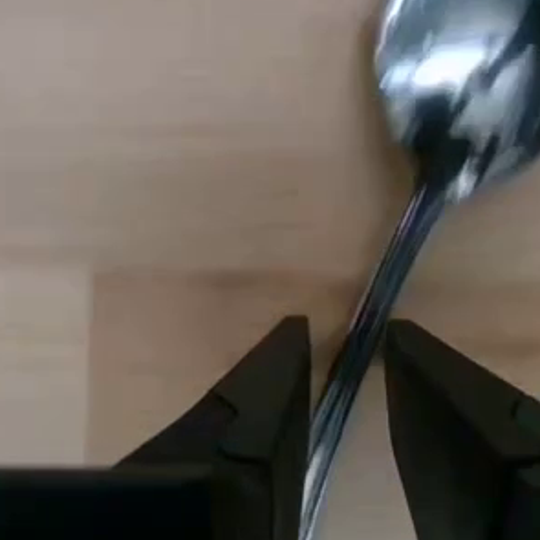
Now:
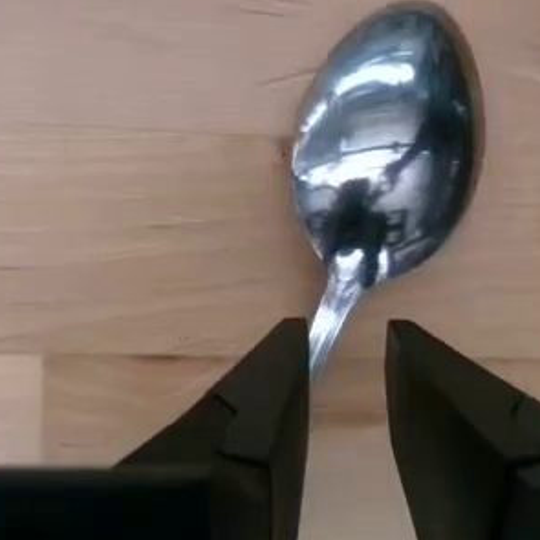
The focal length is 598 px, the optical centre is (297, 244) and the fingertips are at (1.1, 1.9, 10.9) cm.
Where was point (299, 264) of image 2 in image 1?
[384, 168]
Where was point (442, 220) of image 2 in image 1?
out of view
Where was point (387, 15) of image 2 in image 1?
out of view
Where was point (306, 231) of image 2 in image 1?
[388, 135]
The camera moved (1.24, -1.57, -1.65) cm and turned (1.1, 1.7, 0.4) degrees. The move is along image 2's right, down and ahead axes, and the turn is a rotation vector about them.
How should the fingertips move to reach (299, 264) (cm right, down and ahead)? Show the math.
Same point in image 1: (384, 168)
Lens distortion: small
Without the rotation = (384, 168) rotated by (-1.1, -1.7, -0.4) degrees = (365, 179)
Disparity in y = 179 - 264 = -85 px
Pixels from centre = 179 - 244 = -65 px
Depth = (focal length * move down - pixels from centre * move ahead) / disparity = (598 * (-1.57) - (-65) * (-1.65)) / (-85) = (-938.86 - 107.25) / (-85) = -1046.11 / (-85) = 12.3 cm
Right of the camera = (x - centre x) * depth / focal length = (299 - 297) * 12.3 / 598 = 0.0 cm
Down from the camera = (y - centre y) * depth / focal length = (264 - 244) * 12.3 / 598 = 0.4 cm
Offset = (right, down, depth) - fingertips = (0.0, 0.4, 12.3) - (1.1, 1.9, 10.9) = (-1.1, -1.5, 1.4) cm
Would closing now pinch that exact spot? no
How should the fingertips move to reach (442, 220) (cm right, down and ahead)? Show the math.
Same point in image 1: out of view, so can't triangulate
Depth ~ 12.0 cm
Right of the camera = (x - centre x) * depth / focal length = (442 - 297) * 12.0 / 598 = 2.9 cm
Down from the camera = (y - centre y) * depth / focal length = (220 - 244) * 12.0 / 598 = -0.5 cm
Offset = (right, down, depth) - fingertips = (2.9, -0.5, 12.0) - (1.1, 1.9, 10.9) = (1.8, -2.4, 1.1) cm
Would closing now pinch that exact spot? no
